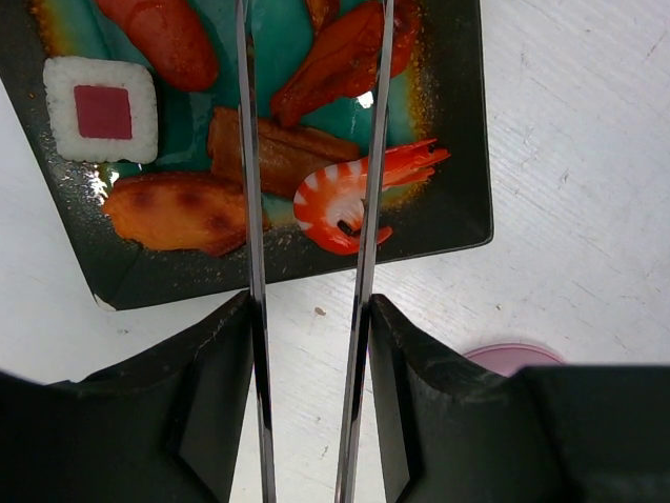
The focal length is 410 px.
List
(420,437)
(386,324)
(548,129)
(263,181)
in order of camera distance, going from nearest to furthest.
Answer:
(420,437)
(386,324)
(263,181)
(548,129)

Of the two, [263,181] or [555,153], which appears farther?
[555,153]

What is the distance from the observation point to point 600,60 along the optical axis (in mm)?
203

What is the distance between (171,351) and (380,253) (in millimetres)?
133

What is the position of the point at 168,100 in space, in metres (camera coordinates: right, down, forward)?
(-0.077, -0.070, 0.190)

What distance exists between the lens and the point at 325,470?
0.953 feet

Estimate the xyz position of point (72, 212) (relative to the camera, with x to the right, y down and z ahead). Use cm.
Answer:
(-12.8, -1.9, 19.8)

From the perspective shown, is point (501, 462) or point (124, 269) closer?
point (501, 462)

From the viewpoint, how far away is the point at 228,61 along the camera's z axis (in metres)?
0.19

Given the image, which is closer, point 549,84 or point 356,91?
point 356,91

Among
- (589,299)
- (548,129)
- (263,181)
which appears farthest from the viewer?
(589,299)

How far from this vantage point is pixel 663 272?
243 mm

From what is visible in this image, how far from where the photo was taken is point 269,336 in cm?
25.1

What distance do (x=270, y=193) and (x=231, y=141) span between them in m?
0.03

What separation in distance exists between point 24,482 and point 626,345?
0.31 metres

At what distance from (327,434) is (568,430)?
0.27 metres

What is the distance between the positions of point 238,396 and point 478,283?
16.7 cm

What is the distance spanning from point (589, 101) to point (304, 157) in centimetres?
14.7

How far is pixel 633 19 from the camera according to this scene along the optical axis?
19.7 cm

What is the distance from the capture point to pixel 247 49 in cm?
18.7

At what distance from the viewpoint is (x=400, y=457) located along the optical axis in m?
0.08

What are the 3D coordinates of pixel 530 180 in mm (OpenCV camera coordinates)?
(105, -38, 222)

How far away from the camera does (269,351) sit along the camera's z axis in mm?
256
